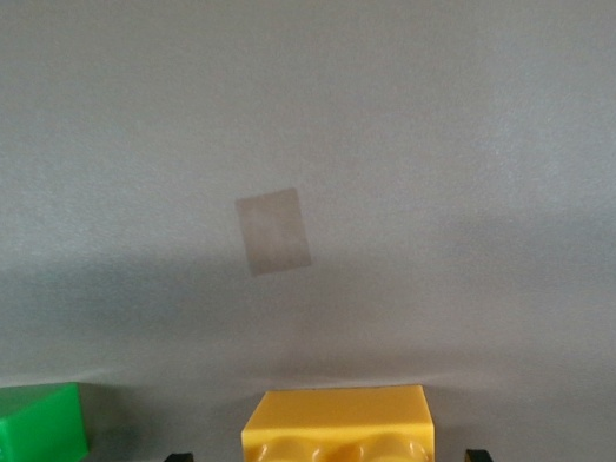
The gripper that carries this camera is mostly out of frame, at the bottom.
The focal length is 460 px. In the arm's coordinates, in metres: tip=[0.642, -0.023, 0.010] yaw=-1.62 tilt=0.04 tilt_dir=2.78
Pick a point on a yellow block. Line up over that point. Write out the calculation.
Yellow block: at (350, 453)
Going straight down, the gripper lands at: (331, 460)
Error right in the image: about 0.007 m
Error up in the image: about 0.011 m
Image right, in the arm's axes = (cos(yaw), sin(yaw)) = (cos(-1.62), sin(-1.62)) = (-0.049, -0.999)
Image up, in the arm's axes = (-sin(yaw), cos(yaw)) = (0.999, -0.049)
Move = error right * image right + error up * image up = 0.007 * (-0.049, -0.999) + 0.011 * (0.999, -0.049) = (0.011, -0.008) m
Target = tip + move = (0.642, -0.023) + (0.011, -0.008) = (0.653, -0.031) m
Distance to move = sqrt(0.011^2 + (-0.008)^2) = 0.014 m
Lined up already (within 0.02 m)? 0.014 < 0.02, so yes
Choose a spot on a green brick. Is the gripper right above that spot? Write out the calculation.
Green brick: at (33, 439)
Going straight down, the gripper lands at: (331, 460)
Error right in the image: about -0.102 m
Error up in the image: about 0.013 m
Image right, in the arm's axes = (cos(yaw), sin(yaw)) = (cos(-1.62), sin(-1.62)) = (-0.049, -0.999)
Image up, in the arm's axes = (-sin(yaw), cos(yaw)) = (0.999, -0.049)
Move = error right * image right + error up * image up = -0.102 * (-0.049, -0.999) + 0.013 * (0.999, -0.049) = (0.018, 0.101) m
Target = tip + move = (0.642, -0.023) + (0.018, 0.101) = (0.660, 0.078) m
Distance to move = sqrt(0.018^2 + 0.101^2) = 0.103 m
Lined up (within 0.02 m)? 0.103 >= 0.02, so no
